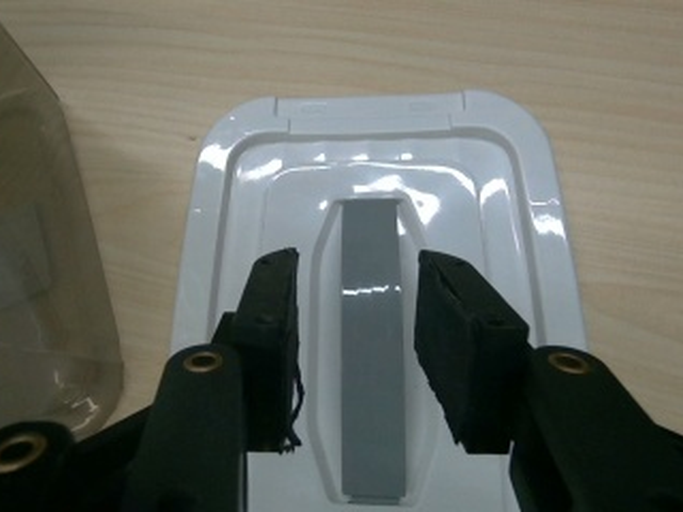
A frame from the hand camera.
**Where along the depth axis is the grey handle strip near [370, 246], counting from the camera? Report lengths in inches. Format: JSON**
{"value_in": 7.8}

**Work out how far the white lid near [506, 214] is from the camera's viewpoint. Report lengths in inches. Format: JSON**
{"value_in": 8.4}

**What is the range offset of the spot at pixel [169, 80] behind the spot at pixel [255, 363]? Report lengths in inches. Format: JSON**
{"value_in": 6.9}

